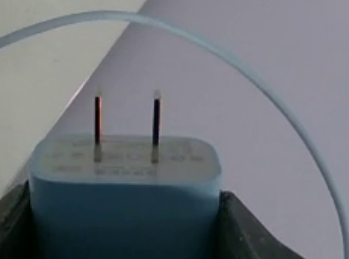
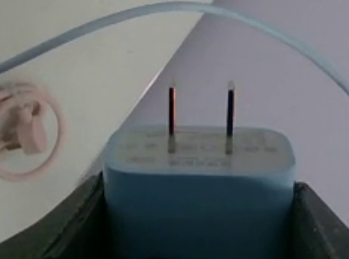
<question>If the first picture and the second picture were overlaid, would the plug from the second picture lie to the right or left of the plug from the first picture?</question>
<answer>Right.</answer>
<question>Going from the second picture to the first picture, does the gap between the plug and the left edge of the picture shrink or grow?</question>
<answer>Shrink.</answer>
